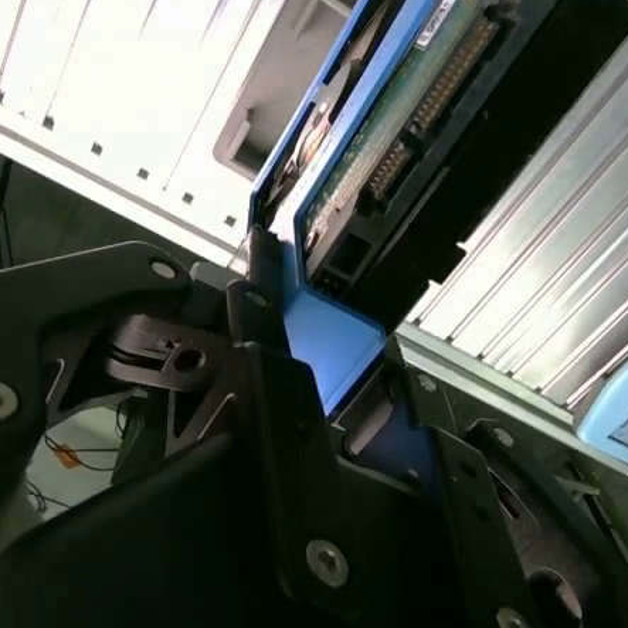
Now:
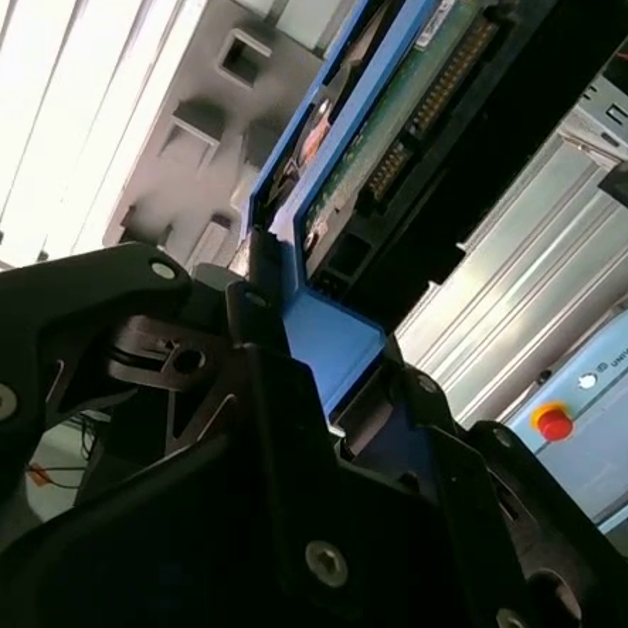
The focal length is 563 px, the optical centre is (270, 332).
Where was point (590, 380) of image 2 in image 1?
out of view
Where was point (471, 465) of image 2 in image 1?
on the gripper
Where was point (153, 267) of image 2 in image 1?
on the gripper
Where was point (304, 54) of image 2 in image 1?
out of view
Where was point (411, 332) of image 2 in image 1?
[533, 261]
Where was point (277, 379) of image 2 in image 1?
on the gripper
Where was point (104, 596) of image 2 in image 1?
on the gripper
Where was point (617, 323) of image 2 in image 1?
out of view
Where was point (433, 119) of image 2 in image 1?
moved
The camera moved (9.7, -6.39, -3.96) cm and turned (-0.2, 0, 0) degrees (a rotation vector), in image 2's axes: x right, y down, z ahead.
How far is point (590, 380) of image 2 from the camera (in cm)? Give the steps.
Match in image 1: out of view, so can't triangulate
Depth ~ 51.0 cm
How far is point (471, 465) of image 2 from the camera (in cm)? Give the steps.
Match in image 1: it moves with the camera, so can't triangulate
Depth ~ 9.9 cm
